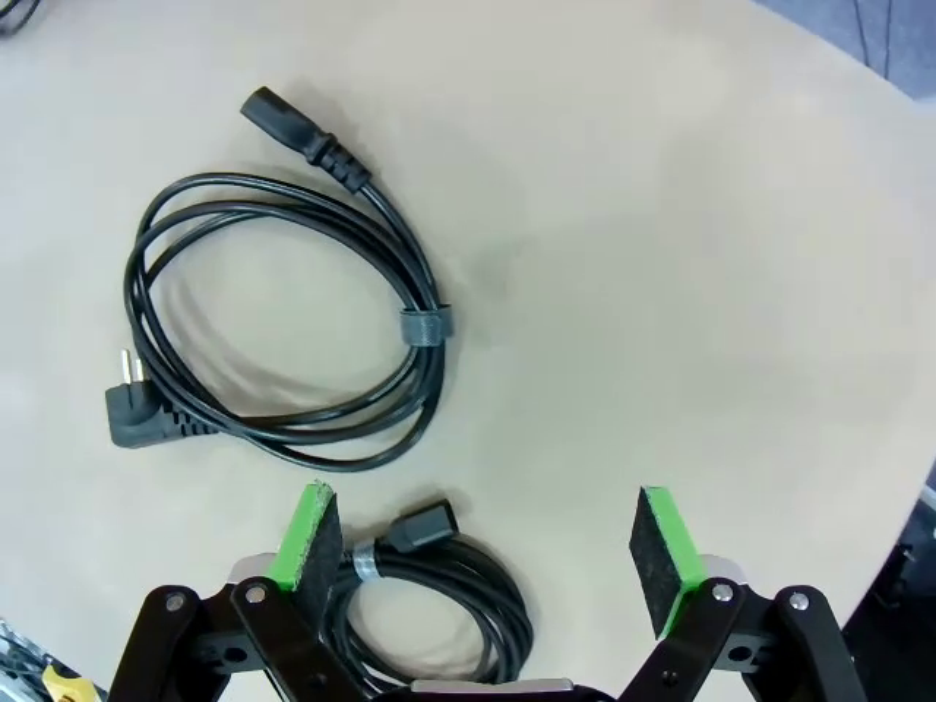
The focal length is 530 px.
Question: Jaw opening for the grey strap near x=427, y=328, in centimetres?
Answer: 1.4 cm

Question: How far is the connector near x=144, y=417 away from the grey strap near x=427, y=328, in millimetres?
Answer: 147 mm

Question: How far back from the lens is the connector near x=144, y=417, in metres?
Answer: 0.223 m

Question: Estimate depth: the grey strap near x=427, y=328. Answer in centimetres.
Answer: 21.2 cm

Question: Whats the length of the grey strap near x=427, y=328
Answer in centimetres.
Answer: 2.0 cm

